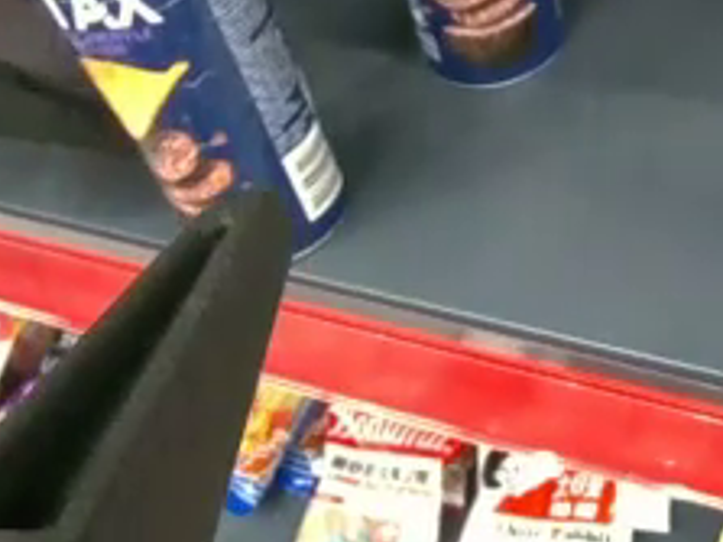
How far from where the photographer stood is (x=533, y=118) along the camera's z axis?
46.5 centimetres

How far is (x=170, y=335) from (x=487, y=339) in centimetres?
29.0

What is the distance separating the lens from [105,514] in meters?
0.089

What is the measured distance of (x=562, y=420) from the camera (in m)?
0.380

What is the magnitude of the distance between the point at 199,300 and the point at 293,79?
303mm

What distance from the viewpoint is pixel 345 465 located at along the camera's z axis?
830mm

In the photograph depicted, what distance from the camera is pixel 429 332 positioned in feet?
1.318

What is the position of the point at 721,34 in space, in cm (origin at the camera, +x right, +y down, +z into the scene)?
(16.1, -10.7, 46.7)

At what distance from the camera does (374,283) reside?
1.394 feet

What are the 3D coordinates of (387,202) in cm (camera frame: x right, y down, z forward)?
(1.2, -2.8, 45.5)

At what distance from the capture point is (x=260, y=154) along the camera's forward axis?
40.1 centimetres

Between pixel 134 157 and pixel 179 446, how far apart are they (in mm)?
434

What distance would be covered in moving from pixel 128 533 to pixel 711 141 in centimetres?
37.6

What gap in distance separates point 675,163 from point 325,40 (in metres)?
0.199

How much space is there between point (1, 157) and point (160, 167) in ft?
0.565

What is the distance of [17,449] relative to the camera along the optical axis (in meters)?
0.093

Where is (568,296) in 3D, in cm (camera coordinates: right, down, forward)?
(7.6, 1.0, 39.2)

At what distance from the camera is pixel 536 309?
39.2cm
